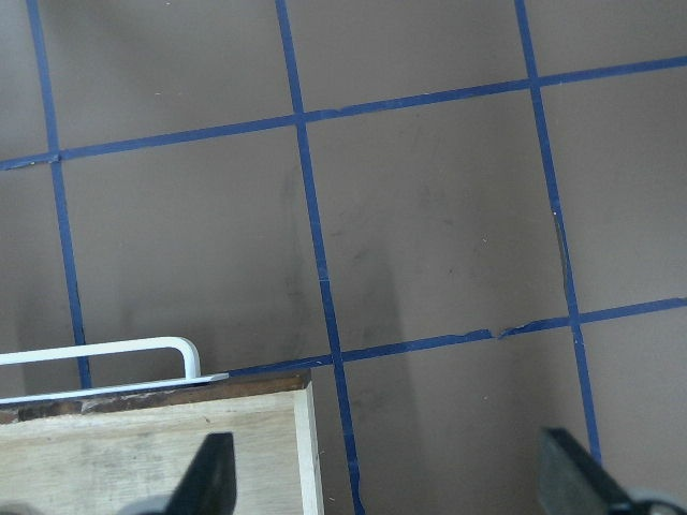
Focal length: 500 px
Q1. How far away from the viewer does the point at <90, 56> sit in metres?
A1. The camera is 0.49 meters from the point at <90, 56>.

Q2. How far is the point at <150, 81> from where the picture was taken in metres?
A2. I'd estimate 0.49 meters.

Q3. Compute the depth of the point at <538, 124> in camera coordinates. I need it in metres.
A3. Somewhere near 0.50 meters.

